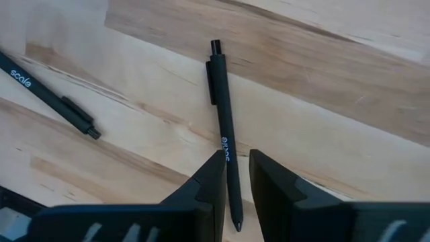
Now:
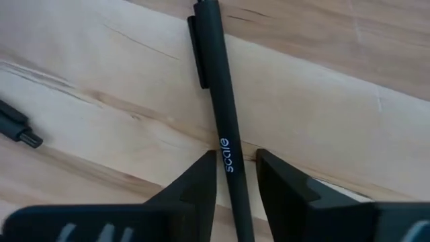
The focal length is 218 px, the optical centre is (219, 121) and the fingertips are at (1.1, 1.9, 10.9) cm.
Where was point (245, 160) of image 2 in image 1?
[237, 155]
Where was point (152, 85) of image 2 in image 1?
[179, 101]
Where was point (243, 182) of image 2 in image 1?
[236, 171]
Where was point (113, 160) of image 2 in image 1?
[147, 151]
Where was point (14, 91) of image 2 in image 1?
[88, 101]
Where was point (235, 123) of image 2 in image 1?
[232, 127]
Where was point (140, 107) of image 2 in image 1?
[170, 115]
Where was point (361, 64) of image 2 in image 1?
[311, 94]
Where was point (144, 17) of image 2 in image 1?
[179, 60]
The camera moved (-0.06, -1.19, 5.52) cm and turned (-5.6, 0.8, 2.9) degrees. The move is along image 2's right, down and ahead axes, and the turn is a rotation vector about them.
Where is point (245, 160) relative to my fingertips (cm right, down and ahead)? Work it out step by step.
In image 1: (237, 155)
Lens distortion: small
Corrected for the turn = (237, 155) rotated by (5.6, -0.8, -2.9) degrees = (235, 133)
Parallax in y = 133 - 160 = -27 px
Pixels from centre = 133 - 121 = 12 px
Depth = (focal length × move down - pixels from centre × move ahead) / parallax = (218 × (-1.19) - 12 × 5.52) / (-27) = (-259.42 - 66.24) / (-27) = -325.66 / (-27) = 12.1 cm
Right of the camera = (x - centre x) × depth / focal length = (245 - 219) × 12.1 / 218 = 1.4 cm
Down from the camera = (y - centre y) × depth / focal length = (160 - 121) × 12.1 / 218 = 2.2 cm
Offset = (right, down, depth) - fingertips = (1.4, 2.2, 12.1) - (1.1, 1.9, 10.9) = (0.3, 0.3, 1.2) cm
Would the fingertips close on that exact spot? maybe
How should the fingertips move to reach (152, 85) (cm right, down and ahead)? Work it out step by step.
In image 1: (179, 101)
Lens distortion: small
Corrected for the turn = (179, 101) rotated by (5.6, -0.8, -2.9) degrees = (174, 81)
Parallax in x = 174 - 152 = 22 px
Pixels from centre = 174 - 219 = -45 px
Depth = (focal length × move right - pixels from centre × move ahead) / parallax = (218 × (-0.06) - (-45) × 5.52) / 22 = (-13.08 - (-248.4)) / 22 = 235.32 / 22 = 10.7 cm
Right of the camera = (x - centre x) × depth / focal length = (152 - 219) × 10.7 / 218 = -3.3 cm
Down from the camera = (y - centre y) × depth / focal length = (85 - 121) × 10.7 / 218 = -1.8 cm
Offset = (right, down, depth) - fingertips = (-3.3, -1.8, 10.7) - (1.1, 1.9, 10.9) = (-4.4, -3.7, -0.2) cm
Would the fingertips close on that exact spot? no
